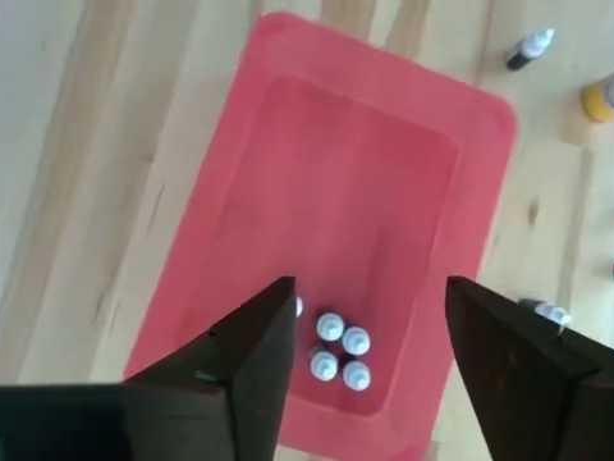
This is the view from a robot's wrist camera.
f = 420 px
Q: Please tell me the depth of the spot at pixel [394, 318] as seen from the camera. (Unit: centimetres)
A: 32.1 cm
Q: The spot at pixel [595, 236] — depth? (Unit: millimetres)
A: 342 mm
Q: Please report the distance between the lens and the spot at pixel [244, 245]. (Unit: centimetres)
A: 31.5 cm
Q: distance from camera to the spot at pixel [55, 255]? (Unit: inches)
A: 12.0 in
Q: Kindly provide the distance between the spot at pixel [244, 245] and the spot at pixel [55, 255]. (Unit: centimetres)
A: 13.0 cm
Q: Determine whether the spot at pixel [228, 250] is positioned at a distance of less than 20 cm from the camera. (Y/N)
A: N
